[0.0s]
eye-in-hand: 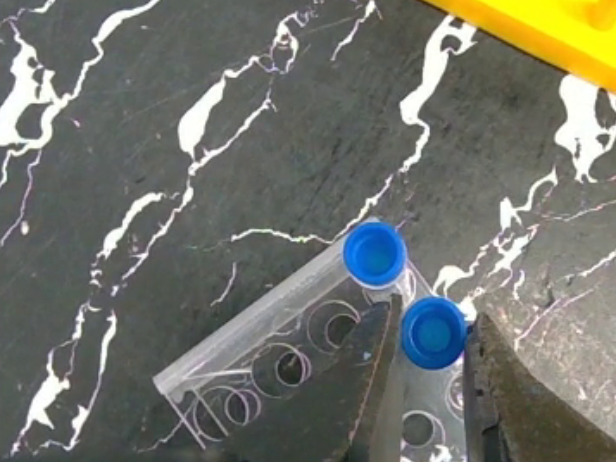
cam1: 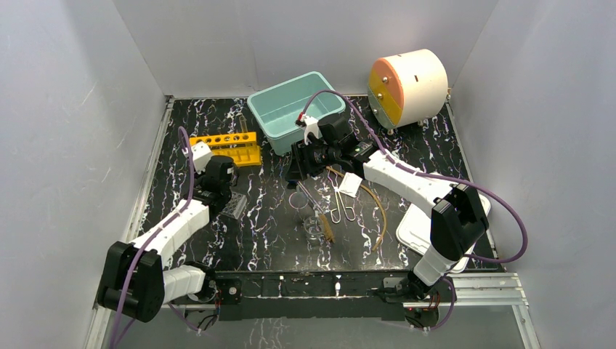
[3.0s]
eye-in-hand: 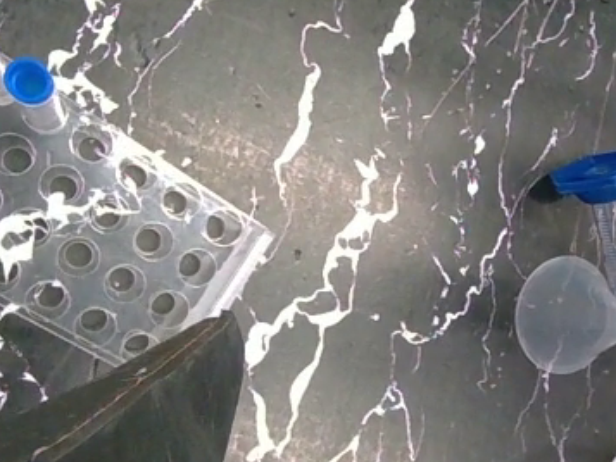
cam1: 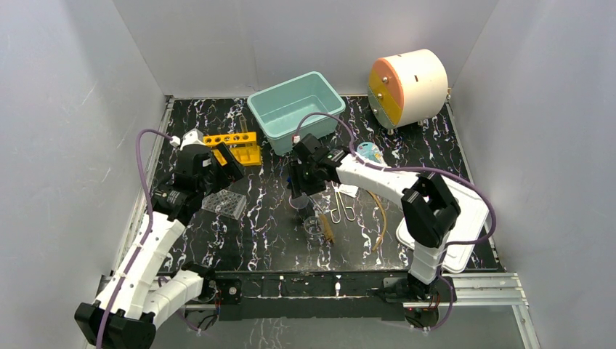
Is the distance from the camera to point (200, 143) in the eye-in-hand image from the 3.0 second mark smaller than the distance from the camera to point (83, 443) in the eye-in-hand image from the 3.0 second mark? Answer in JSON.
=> {"value": false}
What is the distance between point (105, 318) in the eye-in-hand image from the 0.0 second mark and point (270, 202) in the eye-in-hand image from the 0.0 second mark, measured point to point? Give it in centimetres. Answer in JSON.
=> {"value_cm": 6.3}
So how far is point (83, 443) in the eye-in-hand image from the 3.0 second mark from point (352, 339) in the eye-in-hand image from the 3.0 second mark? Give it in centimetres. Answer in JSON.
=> {"value_cm": 27.0}
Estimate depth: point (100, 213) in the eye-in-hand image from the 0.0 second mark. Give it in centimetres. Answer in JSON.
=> {"value_cm": 25.6}
